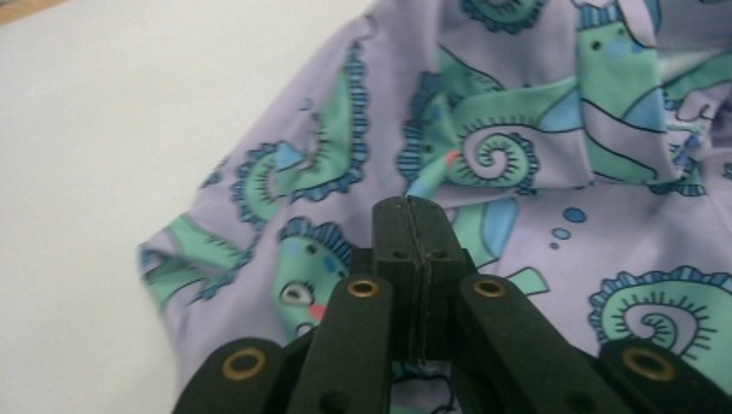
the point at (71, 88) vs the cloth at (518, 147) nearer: The cloth at (518, 147)
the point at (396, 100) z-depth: 0.133 meters
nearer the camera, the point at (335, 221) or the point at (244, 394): The point at (244, 394)
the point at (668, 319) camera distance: 0.117 meters
